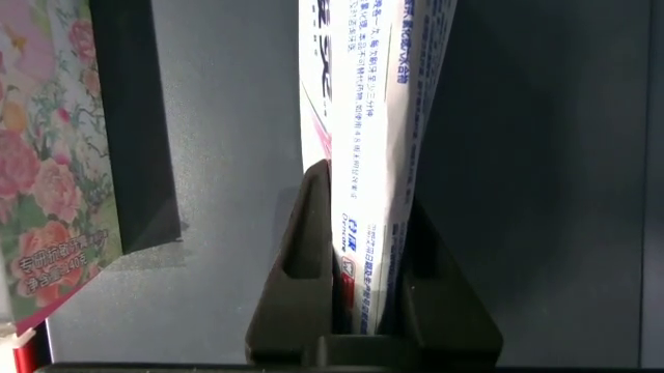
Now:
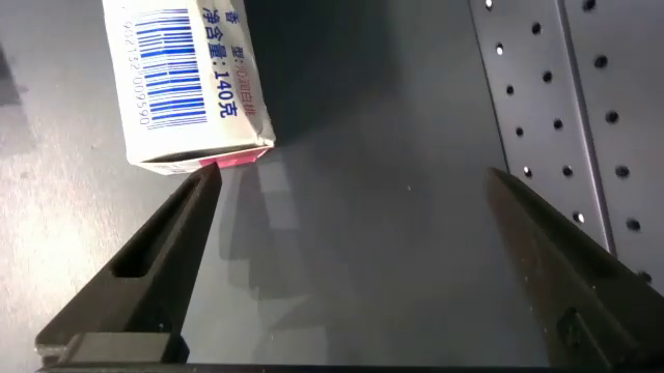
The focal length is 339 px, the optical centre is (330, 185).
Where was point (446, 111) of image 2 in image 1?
[598, 299]
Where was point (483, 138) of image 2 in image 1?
[636, 337]
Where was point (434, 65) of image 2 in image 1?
[597, 247]
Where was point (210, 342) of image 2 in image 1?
out of view
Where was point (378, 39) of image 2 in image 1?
[540, 211]
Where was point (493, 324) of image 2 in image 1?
out of view
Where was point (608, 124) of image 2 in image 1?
out of view
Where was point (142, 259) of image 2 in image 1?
on the gripper
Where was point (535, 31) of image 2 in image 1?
out of view
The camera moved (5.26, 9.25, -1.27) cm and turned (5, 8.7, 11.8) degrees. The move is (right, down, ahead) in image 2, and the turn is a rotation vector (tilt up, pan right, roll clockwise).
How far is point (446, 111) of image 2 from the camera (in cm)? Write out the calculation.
Same point in image 1: (598, 299)
Lens distortion: small
With the camera's turn undone = (598, 299) rotated by (-5, -8.7, -11.8) degrees = (547, 270)
Parallax in y = 270 − 111 = 159 px
Pixels from centre = 270 − 185 = 85 px
Depth = (focal length × move down − pixels from centre × move ahead) / parallax = (339 × 9.25 − 85 × (-1.27)) / 159 = (3135.75 − (-107.95)) / 159 = 3243.7 / 159 = 20.4 cm
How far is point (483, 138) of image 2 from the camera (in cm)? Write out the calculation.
Same point in image 1: (636, 337)
Lens distortion: small
With the camera's turn undone = (636, 337) rotated by (-5, -8.7, -11.8) degrees = (585, 297)
Parallax in y = 297 − 138 = 159 px
Pixels from centre = 297 − 185 = 112 px
Depth = (focal length × move down − pixels from centre × move ahead) / parallax = (339 × 9.25 − 112 × (-1.27)) / 159 = (3135.75 − (-142.24)) / 159 = 3277.99 / 159 = 20.6 cm
